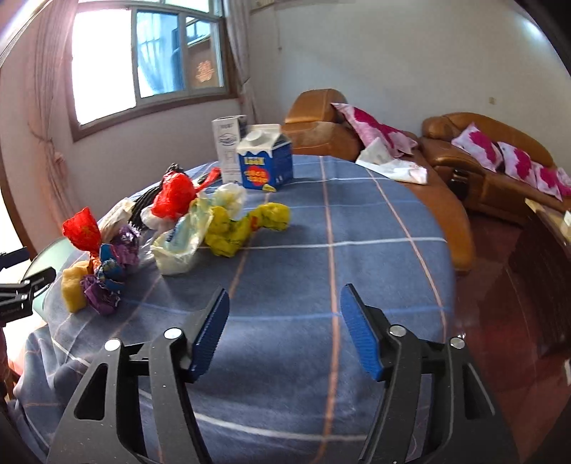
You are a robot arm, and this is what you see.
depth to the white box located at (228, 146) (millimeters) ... 380
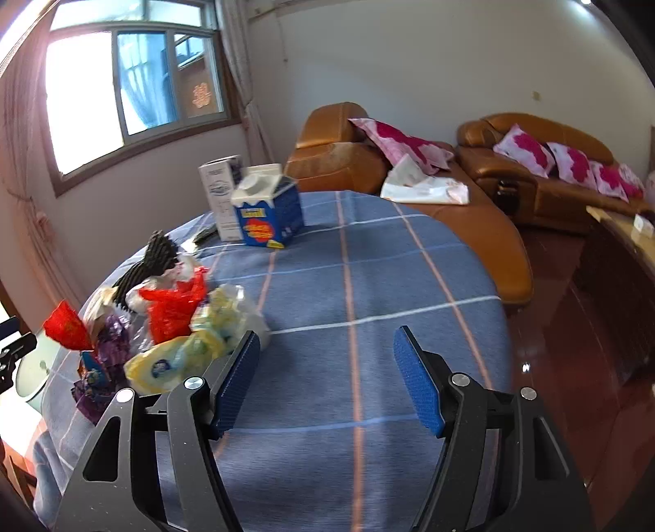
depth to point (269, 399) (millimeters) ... 161
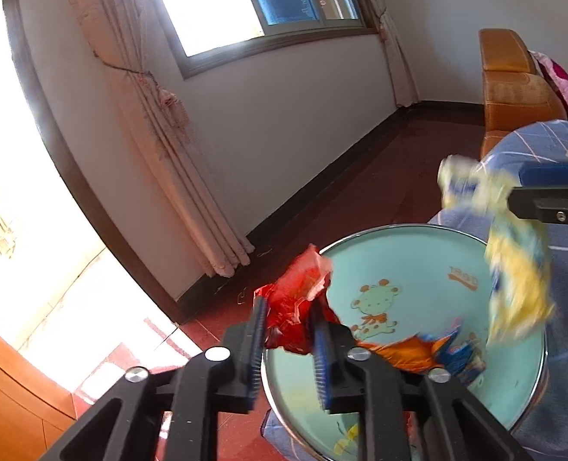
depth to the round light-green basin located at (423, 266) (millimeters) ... 252
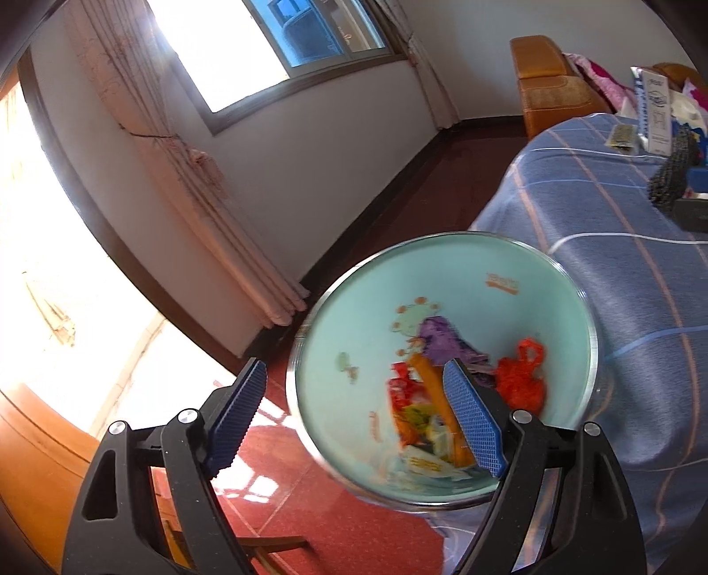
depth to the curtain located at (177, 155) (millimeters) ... 644
